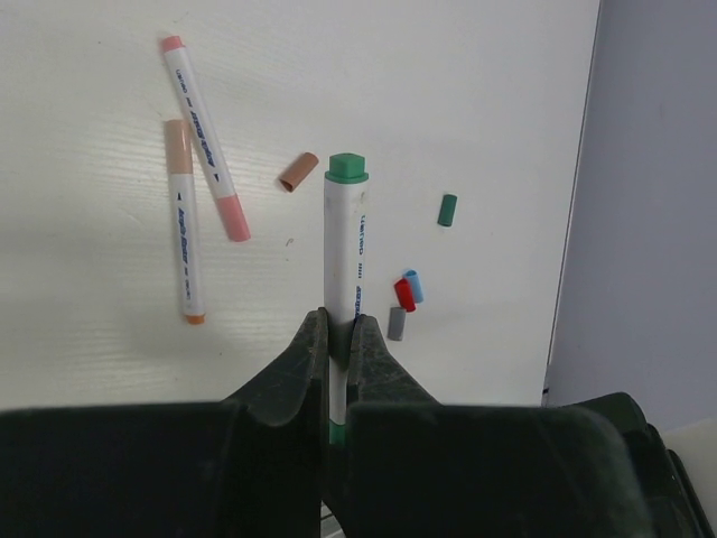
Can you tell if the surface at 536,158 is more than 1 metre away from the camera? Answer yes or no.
no

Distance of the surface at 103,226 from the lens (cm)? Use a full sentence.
The camera is separated from the surface at 103,226 by 23.7 centimetres.

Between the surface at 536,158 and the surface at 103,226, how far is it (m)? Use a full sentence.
The actual distance between the surface at 103,226 and the surface at 536,158 is close to 0.484 metres.

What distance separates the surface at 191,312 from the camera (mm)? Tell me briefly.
The surface at 191,312 sits 273 millimetres from the camera.

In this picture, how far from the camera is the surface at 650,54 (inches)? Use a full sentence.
The surface at 650,54 appears at a camera distance of 23.7 inches.

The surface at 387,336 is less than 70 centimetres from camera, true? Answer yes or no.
yes

